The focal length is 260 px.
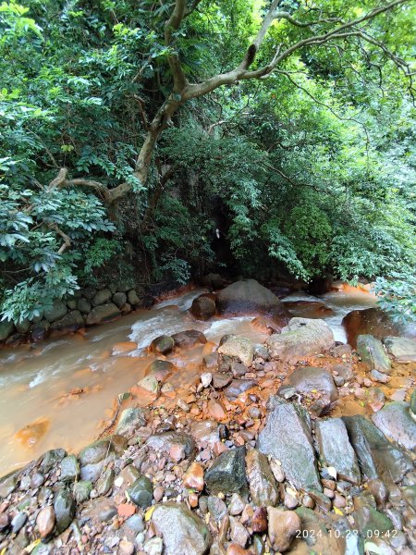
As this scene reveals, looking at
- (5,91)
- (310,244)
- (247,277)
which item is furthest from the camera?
(247,277)

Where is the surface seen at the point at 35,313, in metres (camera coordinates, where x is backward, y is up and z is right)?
(-2.88, -0.39, -1.88)

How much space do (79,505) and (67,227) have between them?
3.27 m

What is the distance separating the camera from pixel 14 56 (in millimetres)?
3557

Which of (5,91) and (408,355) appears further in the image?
(408,355)

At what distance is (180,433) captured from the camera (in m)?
2.65

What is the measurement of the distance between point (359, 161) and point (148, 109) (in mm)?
5062

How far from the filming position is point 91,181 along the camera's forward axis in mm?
3939

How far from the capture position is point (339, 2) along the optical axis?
451cm

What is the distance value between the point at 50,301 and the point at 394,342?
15.7 feet

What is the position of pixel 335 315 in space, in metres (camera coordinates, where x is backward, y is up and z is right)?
(-5.94, -0.87, 2.87)

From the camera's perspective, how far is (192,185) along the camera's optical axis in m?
7.43

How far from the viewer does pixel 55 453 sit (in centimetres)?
249

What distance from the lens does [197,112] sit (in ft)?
23.5

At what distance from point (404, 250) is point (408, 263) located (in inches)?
12.1

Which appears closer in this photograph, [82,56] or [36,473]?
[36,473]

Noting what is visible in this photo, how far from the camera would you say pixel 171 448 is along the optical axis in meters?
2.46

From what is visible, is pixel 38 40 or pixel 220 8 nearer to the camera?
pixel 38 40

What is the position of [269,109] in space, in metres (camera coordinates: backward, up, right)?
(-6.26, 3.99, 1.46)

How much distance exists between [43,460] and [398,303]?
397 cm

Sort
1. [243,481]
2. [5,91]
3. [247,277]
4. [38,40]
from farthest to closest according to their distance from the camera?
1. [247,277]
2. [38,40]
3. [5,91]
4. [243,481]

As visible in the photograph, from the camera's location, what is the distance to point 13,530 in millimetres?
1937

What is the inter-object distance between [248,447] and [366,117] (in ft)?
31.0
